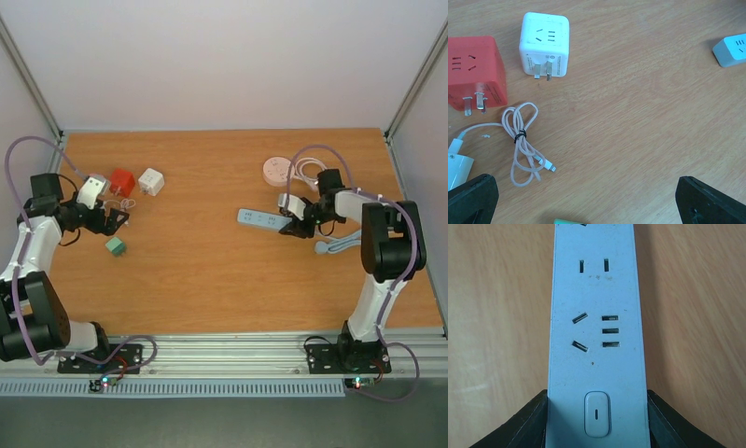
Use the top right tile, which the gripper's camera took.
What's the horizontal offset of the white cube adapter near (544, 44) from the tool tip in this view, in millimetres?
50 millimetres left
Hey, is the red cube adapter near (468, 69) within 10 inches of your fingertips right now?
yes
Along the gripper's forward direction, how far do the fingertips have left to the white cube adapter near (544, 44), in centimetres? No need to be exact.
16 centimetres
